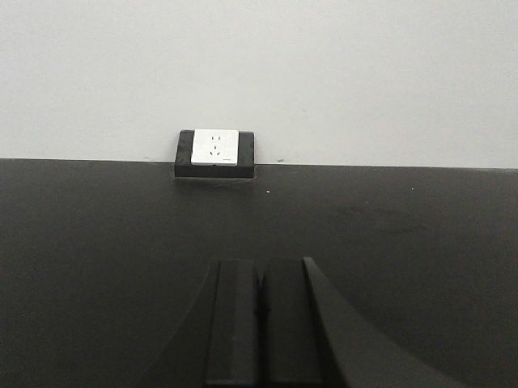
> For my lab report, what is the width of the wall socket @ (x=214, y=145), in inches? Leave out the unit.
3.4
